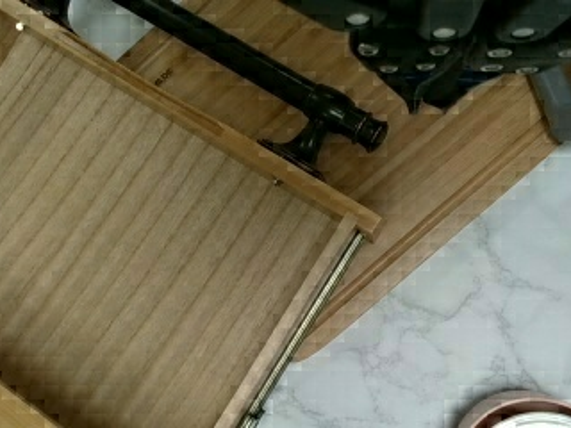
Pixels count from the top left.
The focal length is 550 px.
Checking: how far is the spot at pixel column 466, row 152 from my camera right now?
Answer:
The spot at pixel column 466, row 152 sits about 16.4 in away.
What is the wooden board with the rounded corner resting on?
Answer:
It is resting on a white surface with grey marble-like veins.
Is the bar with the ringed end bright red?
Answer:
No, the bar is black.
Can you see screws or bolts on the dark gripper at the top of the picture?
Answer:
Yes, several silvery screw heads are visible on it.
